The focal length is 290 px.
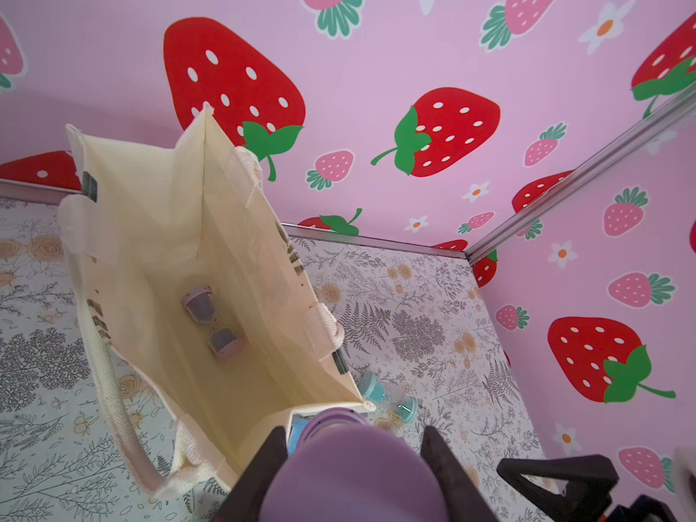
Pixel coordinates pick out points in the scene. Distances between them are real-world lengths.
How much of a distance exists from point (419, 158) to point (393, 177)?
0.189 feet

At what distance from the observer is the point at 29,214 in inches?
15.93

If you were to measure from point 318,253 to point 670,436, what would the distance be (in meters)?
0.70

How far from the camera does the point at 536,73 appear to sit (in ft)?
1.43

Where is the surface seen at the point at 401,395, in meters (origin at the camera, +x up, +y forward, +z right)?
(-0.231, 0.522, 0.098)

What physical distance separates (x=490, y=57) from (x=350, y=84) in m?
0.20

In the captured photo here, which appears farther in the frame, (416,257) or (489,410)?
(416,257)

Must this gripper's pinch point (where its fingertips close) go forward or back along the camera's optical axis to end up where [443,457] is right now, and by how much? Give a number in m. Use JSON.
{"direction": "back", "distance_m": 0.019}

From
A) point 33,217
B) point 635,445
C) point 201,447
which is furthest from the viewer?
point 635,445

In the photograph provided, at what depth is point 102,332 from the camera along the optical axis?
18.0cm

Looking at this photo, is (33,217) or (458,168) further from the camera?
(458,168)

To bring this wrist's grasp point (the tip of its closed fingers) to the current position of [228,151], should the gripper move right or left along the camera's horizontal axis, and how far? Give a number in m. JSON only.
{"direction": "left", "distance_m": 0.113}

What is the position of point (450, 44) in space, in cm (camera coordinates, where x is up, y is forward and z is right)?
(26.3, 38.2, 13.4)

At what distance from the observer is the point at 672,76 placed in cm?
48.5

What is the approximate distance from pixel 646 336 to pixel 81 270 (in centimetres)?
81.3

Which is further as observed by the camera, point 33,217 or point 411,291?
point 411,291

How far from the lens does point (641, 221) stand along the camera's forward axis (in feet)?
1.80

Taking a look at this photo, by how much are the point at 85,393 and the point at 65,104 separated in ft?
1.04

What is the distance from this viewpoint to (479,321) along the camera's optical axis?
0.72 metres

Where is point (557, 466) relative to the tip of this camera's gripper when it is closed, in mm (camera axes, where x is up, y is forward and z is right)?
(-95, 121, 158)

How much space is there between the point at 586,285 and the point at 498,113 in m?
0.41

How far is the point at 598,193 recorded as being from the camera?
2.012 feet

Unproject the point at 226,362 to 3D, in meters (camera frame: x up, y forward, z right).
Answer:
(-0.135, 0.415, -0.171)

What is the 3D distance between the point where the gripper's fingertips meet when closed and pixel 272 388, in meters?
0.37

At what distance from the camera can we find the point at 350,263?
61.1 cm

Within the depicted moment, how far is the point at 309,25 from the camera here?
33.9cm

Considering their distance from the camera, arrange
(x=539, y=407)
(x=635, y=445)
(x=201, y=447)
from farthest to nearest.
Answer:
(x=539, y=407) > (x=635, y=445) > (x=201, y=447)
